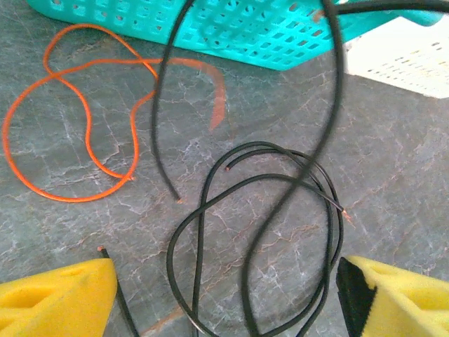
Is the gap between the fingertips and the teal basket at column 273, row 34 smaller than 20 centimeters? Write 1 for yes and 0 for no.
1

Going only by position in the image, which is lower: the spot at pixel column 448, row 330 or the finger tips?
the spot at pixel column 448, row 330

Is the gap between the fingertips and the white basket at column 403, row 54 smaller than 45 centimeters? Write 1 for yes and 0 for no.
1

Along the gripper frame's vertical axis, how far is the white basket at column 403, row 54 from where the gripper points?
up: 5.8 centimeters

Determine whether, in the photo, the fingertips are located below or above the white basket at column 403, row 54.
below

